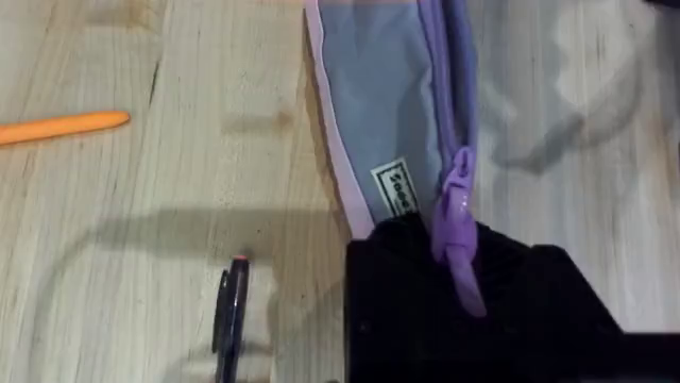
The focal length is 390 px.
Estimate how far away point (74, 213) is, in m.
0.224
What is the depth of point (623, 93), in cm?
31.8
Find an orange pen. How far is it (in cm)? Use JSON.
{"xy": [19, 132], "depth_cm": 21.9}
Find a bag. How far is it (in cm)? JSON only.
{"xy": [393, 51], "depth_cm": 18.7}
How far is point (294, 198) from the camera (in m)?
0.250
